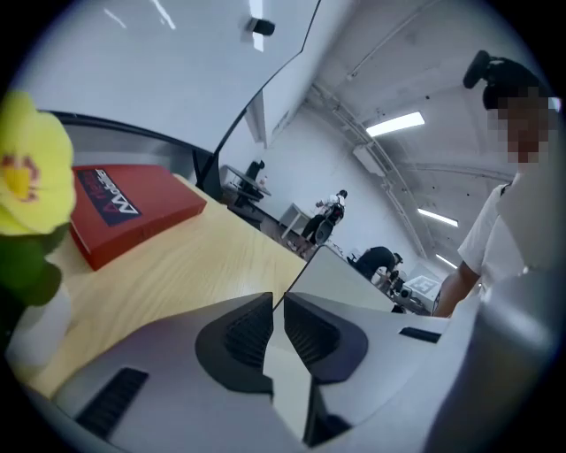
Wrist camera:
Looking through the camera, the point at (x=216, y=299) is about 0.16 m away.
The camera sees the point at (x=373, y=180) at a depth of 3.46 m.
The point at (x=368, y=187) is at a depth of 3.52 m.
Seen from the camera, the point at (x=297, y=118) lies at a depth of 3.01 m.
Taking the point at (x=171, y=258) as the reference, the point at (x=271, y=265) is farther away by 0.18 m.
